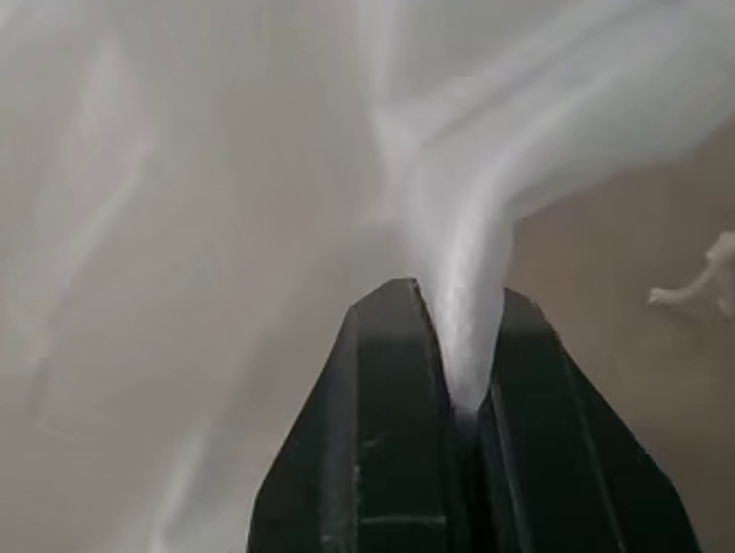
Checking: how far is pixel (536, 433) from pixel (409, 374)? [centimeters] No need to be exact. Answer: 1 centimeter
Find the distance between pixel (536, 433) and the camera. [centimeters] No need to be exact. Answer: 7 centimeters
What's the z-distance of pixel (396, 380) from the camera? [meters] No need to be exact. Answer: 0.07 meters
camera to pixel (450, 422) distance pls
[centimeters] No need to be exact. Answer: 7 centimeters
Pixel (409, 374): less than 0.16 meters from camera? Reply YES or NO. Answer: YES
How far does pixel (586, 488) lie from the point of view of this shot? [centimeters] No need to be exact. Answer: 6 centimeters
